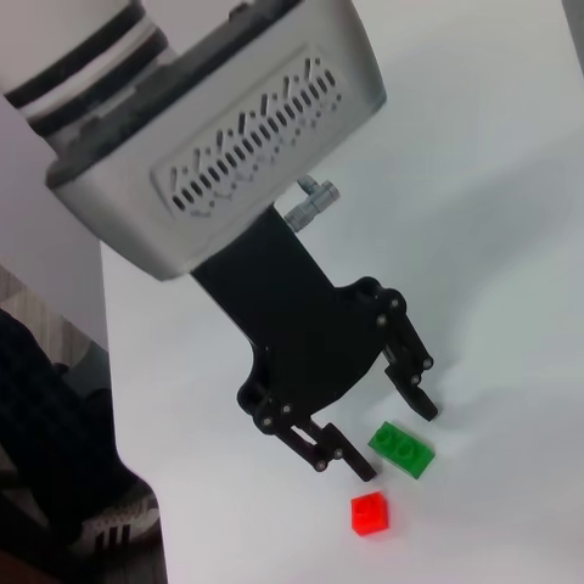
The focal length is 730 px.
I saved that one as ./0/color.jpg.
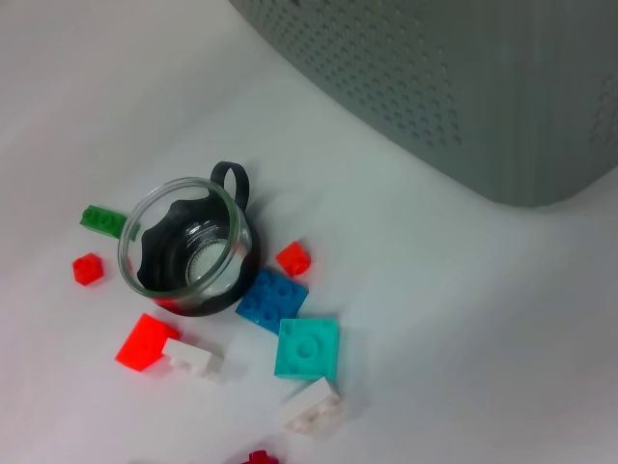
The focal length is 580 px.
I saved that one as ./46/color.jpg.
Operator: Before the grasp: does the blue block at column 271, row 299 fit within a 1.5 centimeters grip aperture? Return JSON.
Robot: {"result": false}
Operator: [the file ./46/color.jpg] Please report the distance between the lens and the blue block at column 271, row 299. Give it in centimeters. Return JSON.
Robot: {"result_cm": 33.5}
